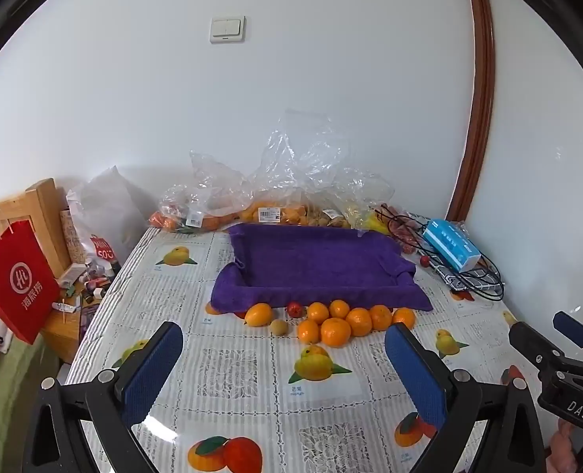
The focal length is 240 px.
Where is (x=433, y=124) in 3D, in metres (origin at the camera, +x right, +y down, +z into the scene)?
(0.444, -0.358, 0.609)

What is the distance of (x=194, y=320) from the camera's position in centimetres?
33.4

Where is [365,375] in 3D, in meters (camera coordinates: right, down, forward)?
(0.102, 0.187, 0.279)

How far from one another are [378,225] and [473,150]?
46.8 cm

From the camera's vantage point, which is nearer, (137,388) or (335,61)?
(137,388)

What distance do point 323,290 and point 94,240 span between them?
632 mm

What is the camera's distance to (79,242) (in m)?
0.594

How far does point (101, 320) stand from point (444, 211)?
3.378 feet

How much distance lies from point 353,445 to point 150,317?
0.344 m

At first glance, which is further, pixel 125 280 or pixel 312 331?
pixel 125 280

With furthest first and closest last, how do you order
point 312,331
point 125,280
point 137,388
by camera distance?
1. point 125,280
2. point 312,331
3. point 137,388

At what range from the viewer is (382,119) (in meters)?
0.603

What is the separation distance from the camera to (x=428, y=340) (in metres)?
0.338

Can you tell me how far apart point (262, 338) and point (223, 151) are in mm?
500

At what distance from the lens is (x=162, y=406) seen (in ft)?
0.677

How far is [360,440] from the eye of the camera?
0.199 meters

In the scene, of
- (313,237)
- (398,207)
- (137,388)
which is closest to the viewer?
(137,388)

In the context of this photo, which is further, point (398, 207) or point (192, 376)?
point (398, 207)

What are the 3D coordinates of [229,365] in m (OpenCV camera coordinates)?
(-0.081, 0.168, 0.278)

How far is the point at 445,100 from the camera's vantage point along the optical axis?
0.565 m

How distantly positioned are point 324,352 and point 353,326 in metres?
0.057

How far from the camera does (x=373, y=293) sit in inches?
15.27

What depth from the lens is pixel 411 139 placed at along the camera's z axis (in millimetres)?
635
